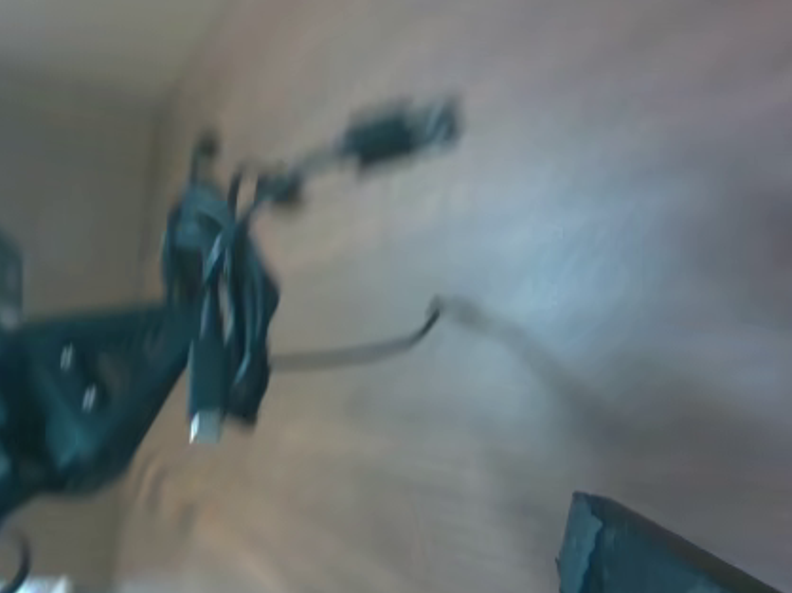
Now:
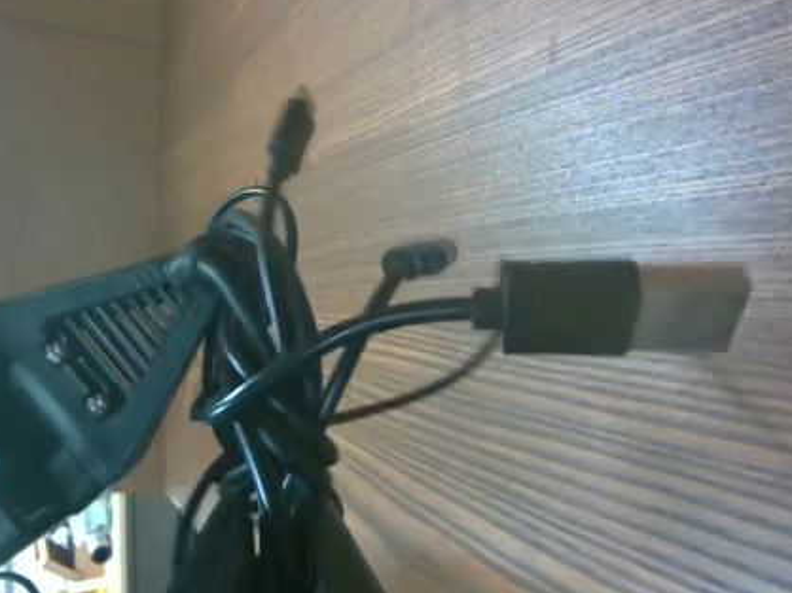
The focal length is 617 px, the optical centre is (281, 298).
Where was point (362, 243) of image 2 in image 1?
[311, 336]
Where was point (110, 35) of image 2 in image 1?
[109, 150]
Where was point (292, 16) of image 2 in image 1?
[265, 150]
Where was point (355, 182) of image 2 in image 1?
[307, 286]
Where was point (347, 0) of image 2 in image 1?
[308, 144]
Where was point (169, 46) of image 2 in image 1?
[160, 163]
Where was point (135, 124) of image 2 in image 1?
[123, 227]
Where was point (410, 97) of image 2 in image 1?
[350, 221]
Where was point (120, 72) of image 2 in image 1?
[114, 182]
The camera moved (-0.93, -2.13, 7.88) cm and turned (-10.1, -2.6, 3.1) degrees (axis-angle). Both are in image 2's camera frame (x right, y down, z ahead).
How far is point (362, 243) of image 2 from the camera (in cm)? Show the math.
Match in image 1: (311, 336)
Lens distortion: small
Corrected for the turn = (311, 336) rotated by (10.1, 2.6, -3.1) degrees = (338, 224)
Shift in x = 338 - 362 = -24 px
Pixels from centre = 338 - 281 = 57 px
Depth = (focal length * move right - pixels from centre * move ahead) / shift = (617 * (-0.93) - 57 * 7.88) / (-24) = (-573.81 - 449.16) / (-24) = -1022.97 / (-24) = 42.6 cm
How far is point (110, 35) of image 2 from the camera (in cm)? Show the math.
Match in image 1: (109, 150)
Lens distortion: small
Corrected for the turn = (109, 150) rotated by (10.1, 2.6, -3.1) degrees = (119, 41)
Shift in x = 119 - 110 = 9 px, too small to triangulate
Estimated depth ≈ 88.4 cm
